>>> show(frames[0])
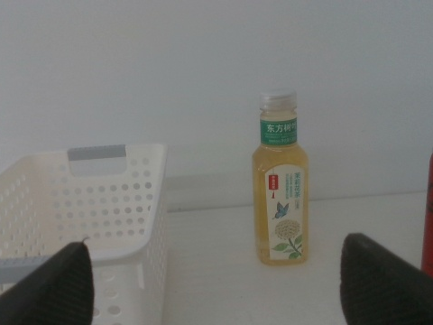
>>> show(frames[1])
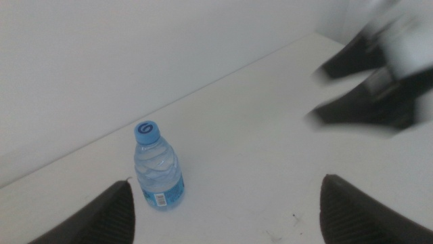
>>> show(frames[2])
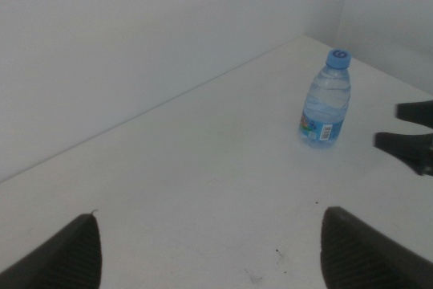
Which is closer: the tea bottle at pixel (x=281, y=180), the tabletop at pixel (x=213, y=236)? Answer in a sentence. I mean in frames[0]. The tea bottle at pixel (x=281, y=180) and the tabletop at pixel (x=213, y=236) differ in depth, and the closer of them is the tea bottle.
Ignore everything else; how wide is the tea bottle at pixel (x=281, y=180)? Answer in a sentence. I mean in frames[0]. The tea bottle at pixel (x=281, y=180) has a width of 6.0 centimeters.
